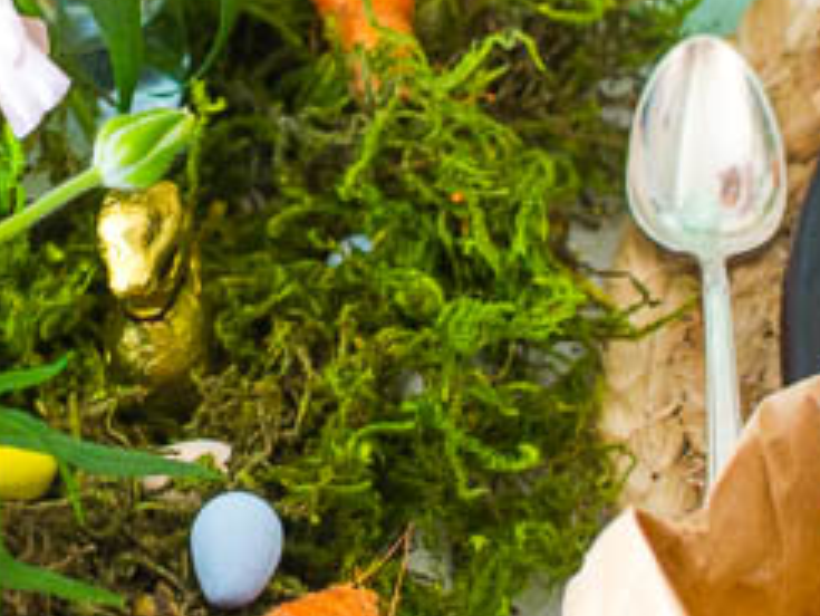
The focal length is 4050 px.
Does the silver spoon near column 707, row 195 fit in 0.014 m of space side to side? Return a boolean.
False
